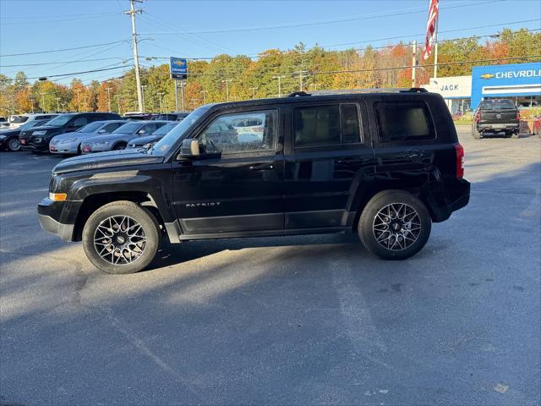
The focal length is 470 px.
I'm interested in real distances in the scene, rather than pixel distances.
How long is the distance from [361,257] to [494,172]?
27.6 ft

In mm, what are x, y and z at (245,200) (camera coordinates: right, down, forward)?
(-282, -33, 5277)

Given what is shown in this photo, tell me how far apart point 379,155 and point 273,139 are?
1249mm

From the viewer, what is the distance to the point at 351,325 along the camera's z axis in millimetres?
3949

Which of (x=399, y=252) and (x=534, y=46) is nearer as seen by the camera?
(x=399, y=252)

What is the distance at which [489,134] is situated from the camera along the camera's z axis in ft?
84.2

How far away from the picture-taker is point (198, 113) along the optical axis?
18.0ft

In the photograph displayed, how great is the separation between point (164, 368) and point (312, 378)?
41.6 inches

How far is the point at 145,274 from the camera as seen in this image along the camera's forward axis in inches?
211

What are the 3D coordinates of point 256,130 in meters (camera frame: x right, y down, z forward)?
(-0.16, -0.83, 5.33)

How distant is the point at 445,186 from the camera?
563cm

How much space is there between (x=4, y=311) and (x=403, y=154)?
14.7 ft

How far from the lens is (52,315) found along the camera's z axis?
428 cm

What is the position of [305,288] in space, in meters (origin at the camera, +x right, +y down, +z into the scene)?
(0.36, 0.88, 4.79)

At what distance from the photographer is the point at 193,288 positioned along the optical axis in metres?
4.89

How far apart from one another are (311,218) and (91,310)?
8.33ft

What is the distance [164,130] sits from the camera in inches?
669

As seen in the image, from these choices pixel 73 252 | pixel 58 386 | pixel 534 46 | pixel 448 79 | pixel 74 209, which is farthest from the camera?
pixel 534 46

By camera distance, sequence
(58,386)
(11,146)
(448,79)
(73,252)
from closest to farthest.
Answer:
(58,386)
(73,252)
(11,146)
(448,79)

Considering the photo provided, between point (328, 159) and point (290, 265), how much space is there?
1.32 meters

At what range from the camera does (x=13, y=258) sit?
602 centimetres

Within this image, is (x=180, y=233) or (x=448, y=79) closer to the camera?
(x=180, y=233)

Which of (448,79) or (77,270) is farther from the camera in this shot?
(448,79)
